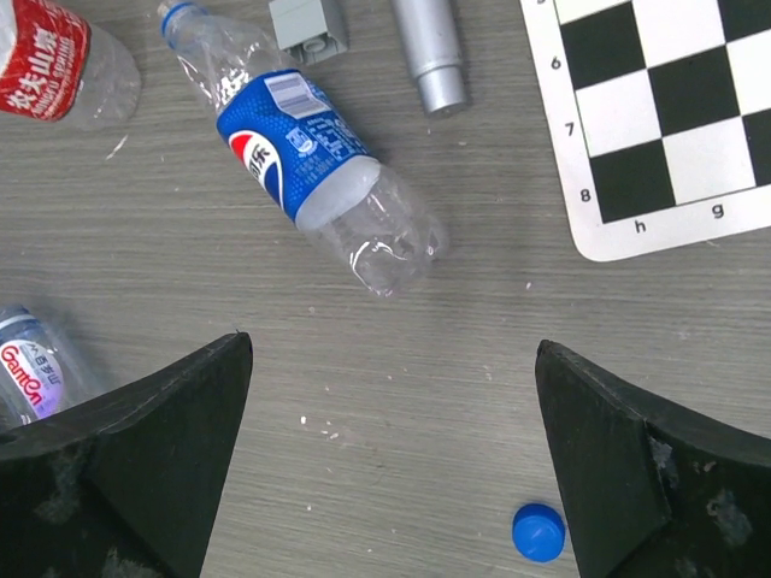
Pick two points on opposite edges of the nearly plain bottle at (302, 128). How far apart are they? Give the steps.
Physical size: about 6.0 cm
Endpoints: (253, 175), (330, 103)
Size in pixels = sqrt((330 - 253)^2 + (175 - 103)^2) = 105 px
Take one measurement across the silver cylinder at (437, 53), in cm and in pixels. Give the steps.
Physical size: about 2.9 cm
Endpoints: (407, 60), (459, 48)
Size in pixels = sqrt((459 - 407)^2 + (60 - 48)^2) = 53 px
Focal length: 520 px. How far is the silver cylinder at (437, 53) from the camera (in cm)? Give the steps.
Distance = focal length * physical size / size in pixels = 520 * 2.9 / 53 = 28.5 cm
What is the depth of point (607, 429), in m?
0.097
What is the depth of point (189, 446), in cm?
10.8
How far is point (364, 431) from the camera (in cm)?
33.9
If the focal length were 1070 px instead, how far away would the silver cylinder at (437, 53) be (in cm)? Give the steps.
Distance = focal length * physical size / size in pixels = 1070 * 2.9 / 53 = 58.5 cm
